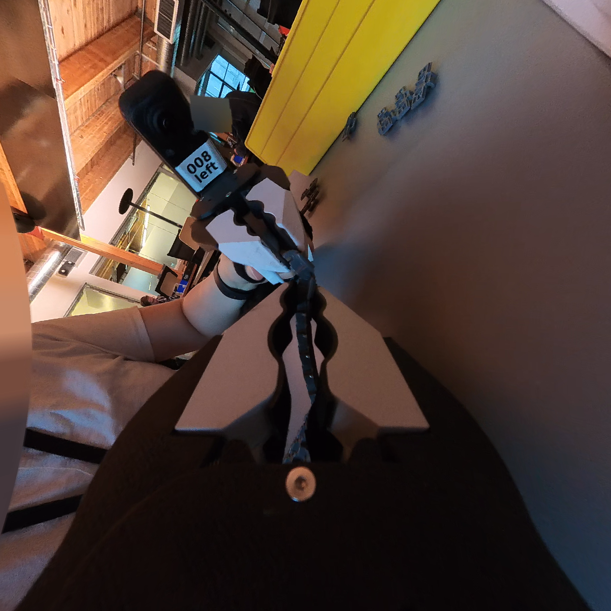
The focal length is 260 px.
The camera sees the surface at (30, 167) at a depth of 125 in.
The surface at (73, 456) is at a depth of 11 in.
The distance of the surface at (92, 74) from the surface at (15, 73) is about 67 in.
